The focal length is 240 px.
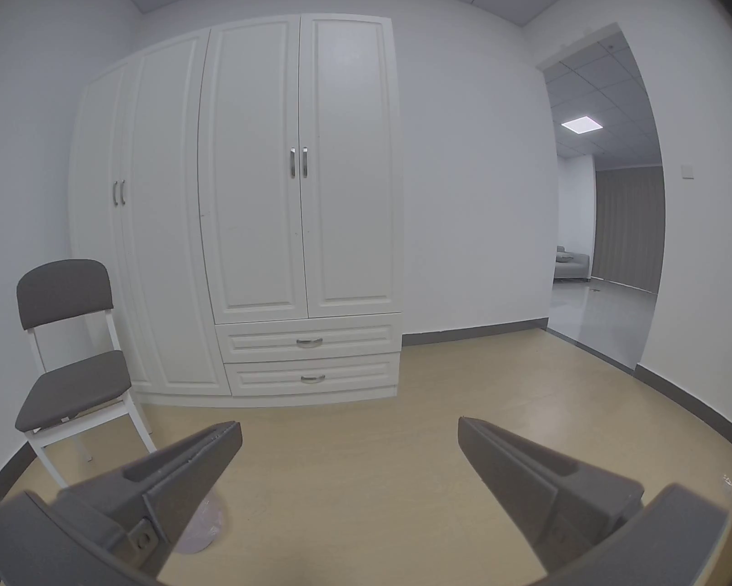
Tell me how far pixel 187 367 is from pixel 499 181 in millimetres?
2256

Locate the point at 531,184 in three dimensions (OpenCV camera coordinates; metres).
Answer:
(1.342, -0.881, 1.605)

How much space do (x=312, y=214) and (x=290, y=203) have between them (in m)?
0.092

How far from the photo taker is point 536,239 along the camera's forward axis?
1724mm

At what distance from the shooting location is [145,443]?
1.437ft

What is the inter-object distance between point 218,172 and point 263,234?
311 millimetres

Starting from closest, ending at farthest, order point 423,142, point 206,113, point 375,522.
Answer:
point 375,522, point 206,113, point 423,142

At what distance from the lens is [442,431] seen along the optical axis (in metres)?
0.868

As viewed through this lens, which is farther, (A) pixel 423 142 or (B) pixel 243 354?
(A) pixel 423 142

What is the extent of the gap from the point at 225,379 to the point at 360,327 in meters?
0.671

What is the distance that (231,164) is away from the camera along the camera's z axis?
74.3cm

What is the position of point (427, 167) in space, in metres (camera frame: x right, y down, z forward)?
(0.409, -0.821, 1.435)

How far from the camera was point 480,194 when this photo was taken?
1.542m

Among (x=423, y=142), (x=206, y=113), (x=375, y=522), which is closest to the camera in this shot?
(x=375, y=522)

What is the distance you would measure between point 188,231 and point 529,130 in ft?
7.979

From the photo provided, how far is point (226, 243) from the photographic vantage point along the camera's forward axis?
31.72 inches

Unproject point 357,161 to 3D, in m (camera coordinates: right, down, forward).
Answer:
(-0.027, -0.500, 0.837)

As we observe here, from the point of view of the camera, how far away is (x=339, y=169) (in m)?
0.832

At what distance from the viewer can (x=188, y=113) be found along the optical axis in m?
0.646

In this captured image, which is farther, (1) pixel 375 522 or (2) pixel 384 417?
(2) pixel 384 417

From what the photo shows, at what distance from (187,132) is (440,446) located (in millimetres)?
1580

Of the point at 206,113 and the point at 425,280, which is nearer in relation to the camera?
the point at 206,113

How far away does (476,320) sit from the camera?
1.767m
